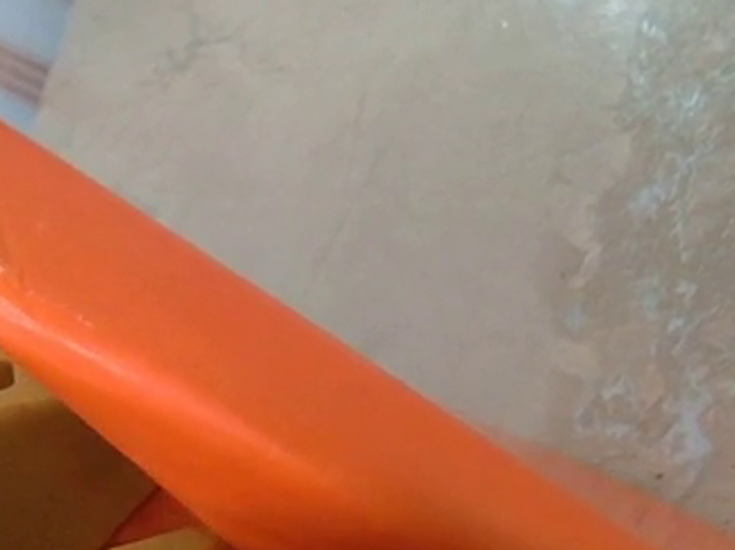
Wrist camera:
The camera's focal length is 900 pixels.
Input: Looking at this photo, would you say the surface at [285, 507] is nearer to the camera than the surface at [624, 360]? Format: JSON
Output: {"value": true}
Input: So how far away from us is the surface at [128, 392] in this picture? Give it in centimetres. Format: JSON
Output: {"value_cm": 7.3}
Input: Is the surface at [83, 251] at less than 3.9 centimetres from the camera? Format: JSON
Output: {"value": false}
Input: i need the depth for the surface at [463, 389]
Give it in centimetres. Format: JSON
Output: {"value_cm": 29.6}
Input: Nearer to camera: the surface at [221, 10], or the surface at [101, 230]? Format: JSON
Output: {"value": "surface at [101, 230]"}
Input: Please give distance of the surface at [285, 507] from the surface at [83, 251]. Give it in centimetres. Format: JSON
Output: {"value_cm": 2.9}
